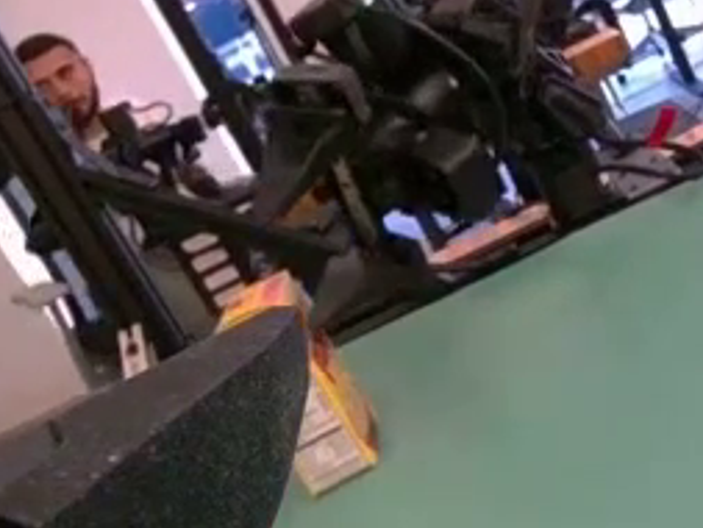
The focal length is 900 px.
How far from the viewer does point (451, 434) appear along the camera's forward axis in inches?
22.23

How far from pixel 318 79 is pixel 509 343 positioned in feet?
0.734

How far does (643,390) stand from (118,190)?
1.610 feet

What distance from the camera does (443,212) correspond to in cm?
60.9

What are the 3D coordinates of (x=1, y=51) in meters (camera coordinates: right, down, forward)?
(-0.266, -0.168, 0.772)

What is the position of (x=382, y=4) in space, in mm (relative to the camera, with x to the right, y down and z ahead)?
(22, -176, 616)

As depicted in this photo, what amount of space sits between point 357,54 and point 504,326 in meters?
0.224

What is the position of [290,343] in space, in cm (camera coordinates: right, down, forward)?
(-0.6, 0.9, 10.5)

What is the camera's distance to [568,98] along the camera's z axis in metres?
0.702

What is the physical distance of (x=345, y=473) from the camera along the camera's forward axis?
0.580 meters

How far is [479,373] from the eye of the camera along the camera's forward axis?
0.620 meters

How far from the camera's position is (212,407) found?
3.48 inches

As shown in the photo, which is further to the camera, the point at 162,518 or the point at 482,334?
the point at 482,334

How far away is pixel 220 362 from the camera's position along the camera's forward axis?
94 millimetres

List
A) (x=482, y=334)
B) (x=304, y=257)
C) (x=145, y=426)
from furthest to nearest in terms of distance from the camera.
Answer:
(x=304, y=257) > (x=482, y=334) > (x=145, y=426)

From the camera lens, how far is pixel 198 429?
0.284 ft

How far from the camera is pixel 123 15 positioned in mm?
3836

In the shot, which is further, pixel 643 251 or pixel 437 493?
pixel 643 251

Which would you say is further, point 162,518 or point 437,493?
point 437,493

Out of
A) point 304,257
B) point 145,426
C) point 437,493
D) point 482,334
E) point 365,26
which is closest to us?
point 145,426

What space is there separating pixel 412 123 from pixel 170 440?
1.813 ft

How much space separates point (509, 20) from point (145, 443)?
646mm

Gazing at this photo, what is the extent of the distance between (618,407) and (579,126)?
0.293 meters
